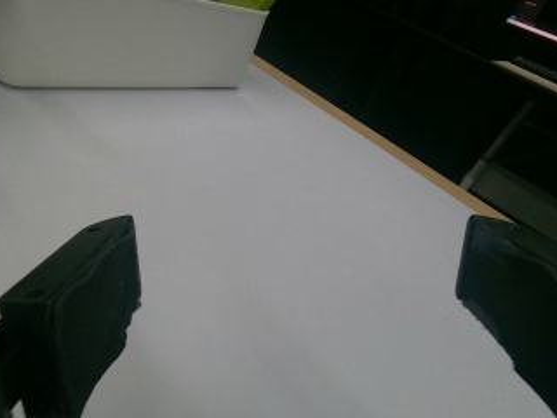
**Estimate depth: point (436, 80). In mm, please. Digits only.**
1647

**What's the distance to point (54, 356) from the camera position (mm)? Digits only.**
60

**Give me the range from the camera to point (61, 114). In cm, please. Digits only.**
29.9

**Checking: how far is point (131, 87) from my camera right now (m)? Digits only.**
0.374

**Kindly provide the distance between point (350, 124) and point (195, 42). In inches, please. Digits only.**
10.7

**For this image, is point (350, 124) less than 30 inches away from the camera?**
yes

